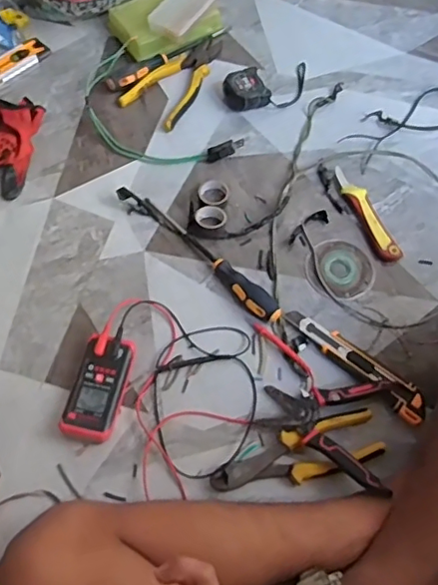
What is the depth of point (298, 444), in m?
0.628
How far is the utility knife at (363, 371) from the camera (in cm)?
69.6
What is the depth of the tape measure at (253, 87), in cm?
91.4
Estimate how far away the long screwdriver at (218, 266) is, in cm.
76.2
